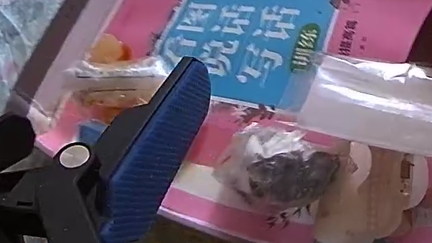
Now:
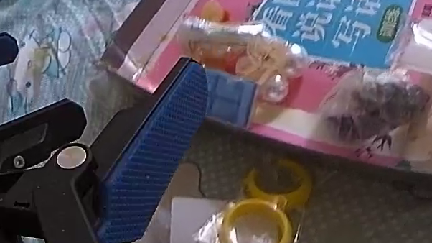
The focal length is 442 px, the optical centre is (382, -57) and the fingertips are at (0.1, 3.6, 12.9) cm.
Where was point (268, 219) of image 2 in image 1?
out of view
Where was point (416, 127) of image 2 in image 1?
[327, 202]
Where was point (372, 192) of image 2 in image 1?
out of view
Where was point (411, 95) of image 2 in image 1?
[310, 167]
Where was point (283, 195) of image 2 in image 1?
out of view
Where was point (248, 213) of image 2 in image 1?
out of view
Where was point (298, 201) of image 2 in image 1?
out of view
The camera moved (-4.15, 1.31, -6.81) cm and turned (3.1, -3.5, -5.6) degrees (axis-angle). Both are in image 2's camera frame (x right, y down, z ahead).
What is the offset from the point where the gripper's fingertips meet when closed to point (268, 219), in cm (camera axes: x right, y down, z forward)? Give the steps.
Match in image 1: out of view, so can't triangulate
Depth by eye ≈ 19.5 cm
Right of the camera ≈ -6.0 cm
Down from the camera ≈ 14.6 cm
Offset = (right, down, depth) − fingertips = (-6.0, 14.6, 19.5) − (0.1, 3.6, 12.9) = (-6.1, 11.0, 6.6) cm
Would the fingertips close on that exact spot? no
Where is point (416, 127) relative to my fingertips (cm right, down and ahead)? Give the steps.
Match in image 1: (327, 202)
Lens distortion: too large to triangulate
Depth by eye ≈ 22.1 cm
Right of the camera ≈ 1.8 cm
Down from the camera ≈ 9.8 cm
Offset = (right, down, depth) − fingertips = (1.8, 9.8, 22.1) − (0.1, 3.6, 12.9) = (1.7, 6.2, 9.2) cm
Would the fingertips close on that exact spot? no
